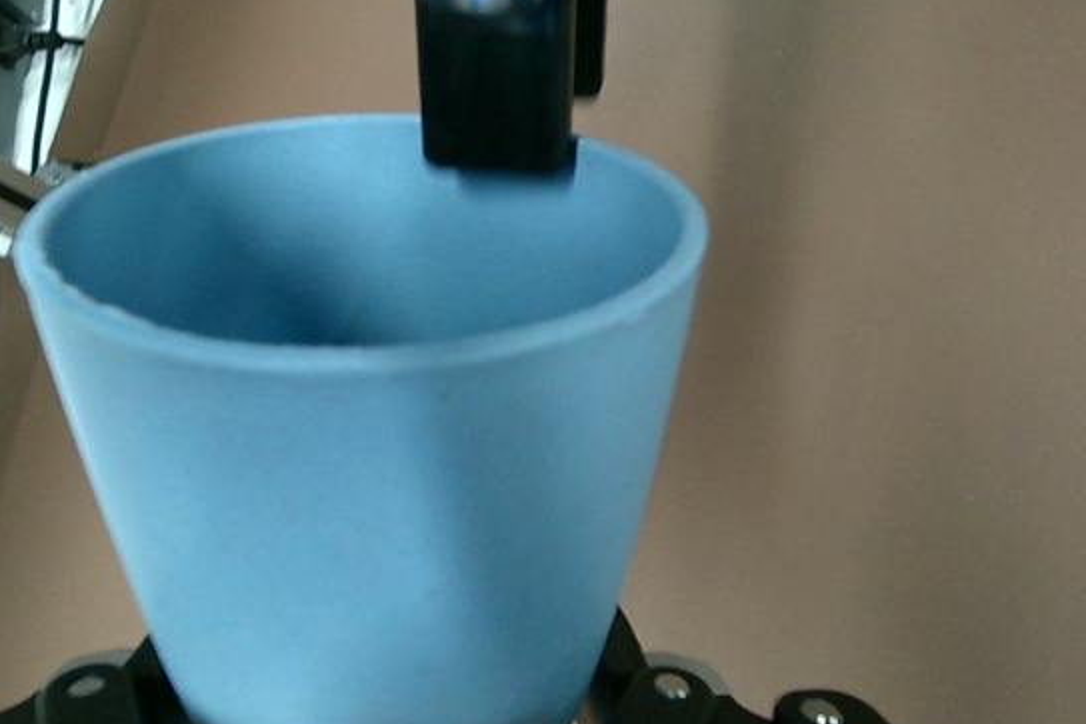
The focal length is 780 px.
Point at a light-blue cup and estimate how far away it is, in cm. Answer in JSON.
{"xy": [363, 379], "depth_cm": 6.5}
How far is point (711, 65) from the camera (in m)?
0.51
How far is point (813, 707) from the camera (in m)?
0.10
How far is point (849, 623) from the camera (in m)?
0.42
